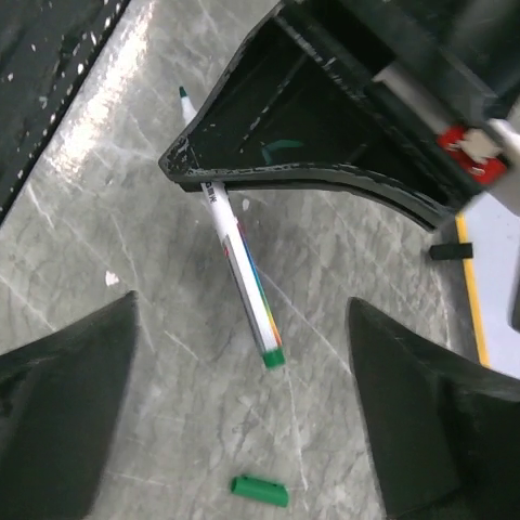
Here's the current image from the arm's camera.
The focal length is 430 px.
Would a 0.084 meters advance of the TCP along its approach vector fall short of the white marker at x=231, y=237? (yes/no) No
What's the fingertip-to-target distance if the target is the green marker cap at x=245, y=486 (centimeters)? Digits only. 20.1
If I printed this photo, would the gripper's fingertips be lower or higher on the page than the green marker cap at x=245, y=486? Higher
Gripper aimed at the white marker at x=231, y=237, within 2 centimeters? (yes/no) Yes
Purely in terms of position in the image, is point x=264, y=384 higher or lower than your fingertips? Lower
